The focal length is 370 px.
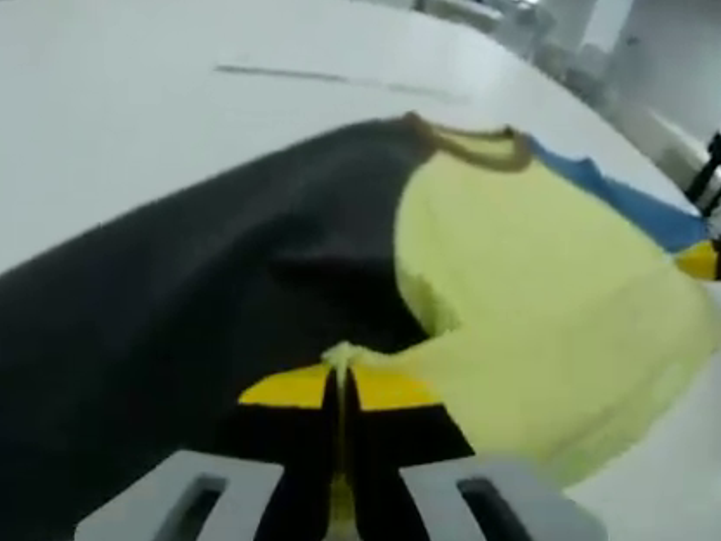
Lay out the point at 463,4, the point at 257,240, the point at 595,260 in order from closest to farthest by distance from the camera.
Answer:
1. the point at 257,240
2. the point at 595,260
3. the point at 463,4

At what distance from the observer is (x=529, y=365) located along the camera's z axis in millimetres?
146

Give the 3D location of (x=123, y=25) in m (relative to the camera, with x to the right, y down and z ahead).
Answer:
(-0.303, -0.302, 0.319)

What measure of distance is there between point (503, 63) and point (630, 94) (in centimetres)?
427.2

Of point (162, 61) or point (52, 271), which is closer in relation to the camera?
point (52, 271)

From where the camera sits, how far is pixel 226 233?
15.9cm

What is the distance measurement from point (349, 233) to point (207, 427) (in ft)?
0.36

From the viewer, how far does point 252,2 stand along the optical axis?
498 mm

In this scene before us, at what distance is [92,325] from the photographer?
0.11 meters

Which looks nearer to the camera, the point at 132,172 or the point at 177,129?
the point at 132,172

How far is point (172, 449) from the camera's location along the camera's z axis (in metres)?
0.10

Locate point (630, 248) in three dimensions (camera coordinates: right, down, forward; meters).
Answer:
(0.238, -0.008, 0.261)

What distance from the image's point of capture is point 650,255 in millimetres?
264

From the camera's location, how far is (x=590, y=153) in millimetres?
411

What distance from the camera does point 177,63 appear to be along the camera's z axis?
0.27 metres

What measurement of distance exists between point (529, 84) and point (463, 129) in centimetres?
40.7

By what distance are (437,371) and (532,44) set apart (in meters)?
2.51

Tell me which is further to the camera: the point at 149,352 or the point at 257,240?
the point at 257,240

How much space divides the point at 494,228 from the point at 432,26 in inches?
28.62

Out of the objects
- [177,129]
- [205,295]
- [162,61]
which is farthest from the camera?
[162,61]

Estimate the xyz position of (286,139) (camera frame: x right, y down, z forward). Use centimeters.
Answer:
(-4.8, -8.5, 22.7)

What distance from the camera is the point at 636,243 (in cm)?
27.0

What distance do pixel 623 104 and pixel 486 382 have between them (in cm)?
495.7
